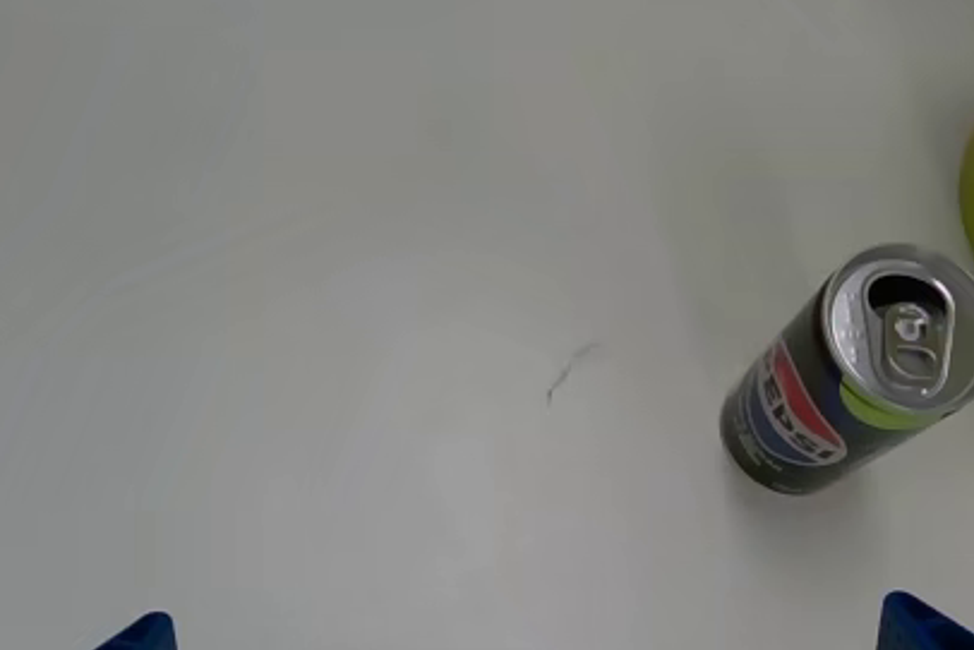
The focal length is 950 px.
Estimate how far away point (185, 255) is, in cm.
34.3
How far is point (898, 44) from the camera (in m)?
0.429
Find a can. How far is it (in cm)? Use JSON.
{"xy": [881, 348], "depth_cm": 26.2}
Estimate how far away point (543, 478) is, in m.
0.335
